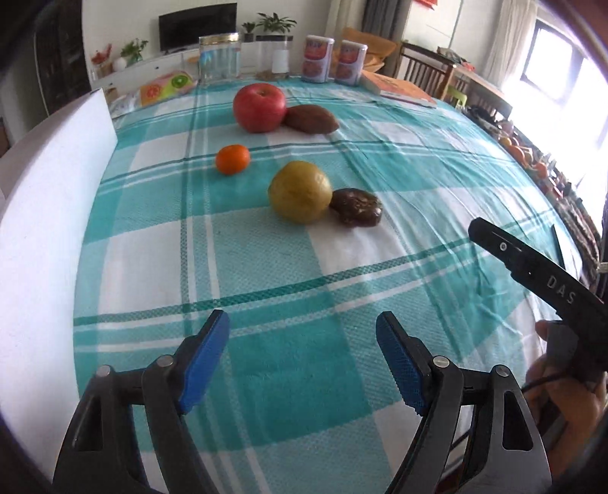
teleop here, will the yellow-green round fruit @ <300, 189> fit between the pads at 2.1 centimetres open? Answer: No.
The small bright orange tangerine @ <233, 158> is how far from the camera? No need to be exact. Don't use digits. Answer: Twenty centimetres.
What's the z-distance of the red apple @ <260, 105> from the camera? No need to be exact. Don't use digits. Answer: Twenty-three centimetres.
